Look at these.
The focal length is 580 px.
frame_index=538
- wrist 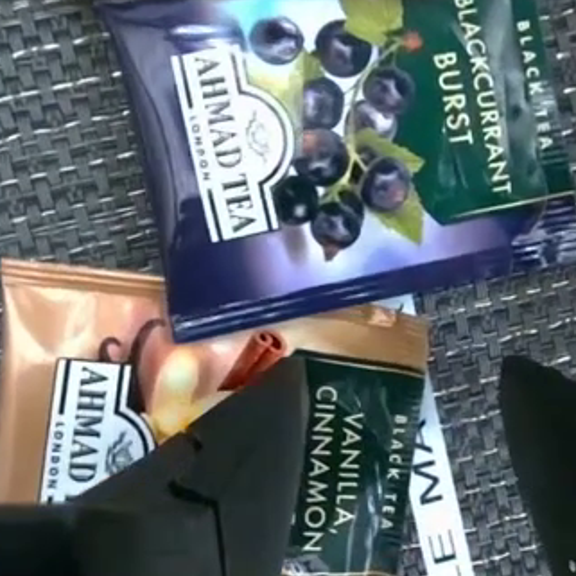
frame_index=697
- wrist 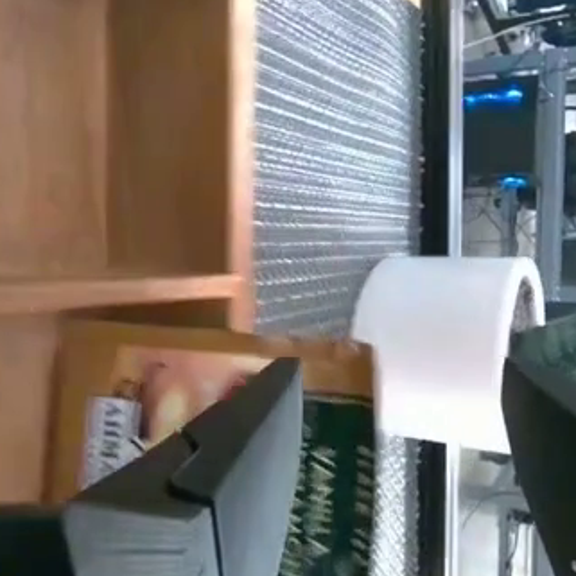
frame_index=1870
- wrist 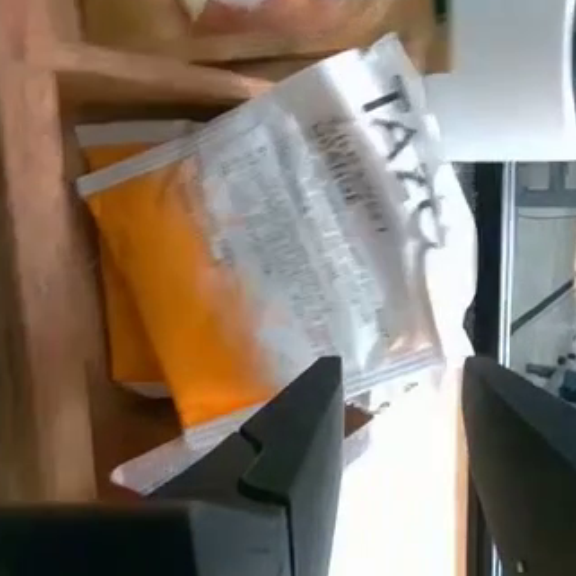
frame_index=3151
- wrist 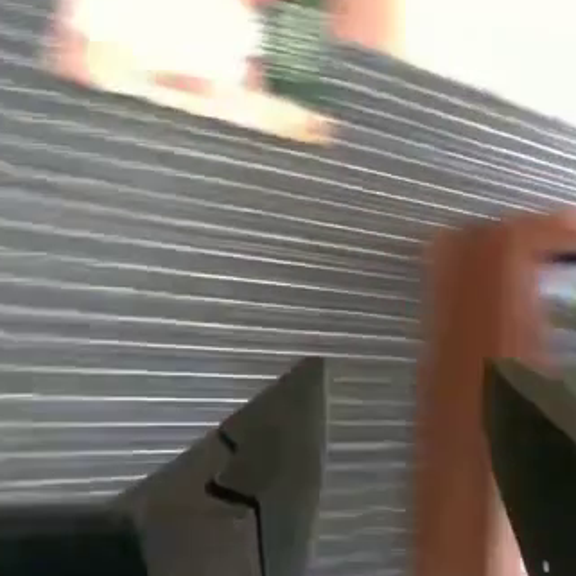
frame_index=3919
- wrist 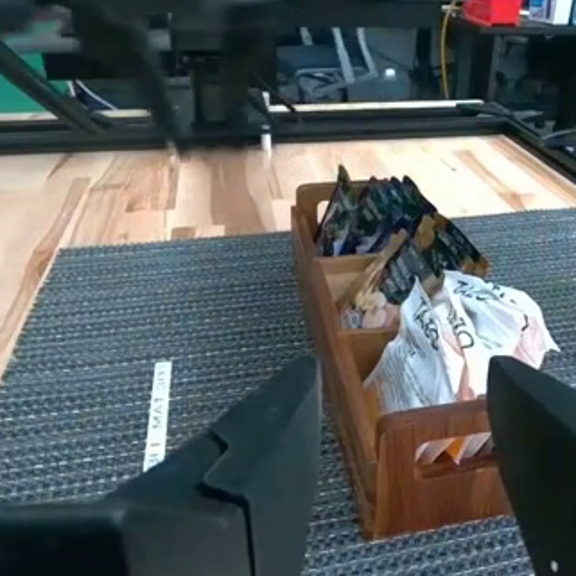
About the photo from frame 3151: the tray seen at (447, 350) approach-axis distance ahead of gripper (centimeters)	7.3
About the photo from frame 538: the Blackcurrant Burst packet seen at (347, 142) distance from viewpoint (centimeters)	9.7
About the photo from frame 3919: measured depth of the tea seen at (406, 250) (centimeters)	33.4
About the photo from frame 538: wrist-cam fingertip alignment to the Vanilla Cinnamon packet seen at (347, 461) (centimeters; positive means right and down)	-1.2, +1.1
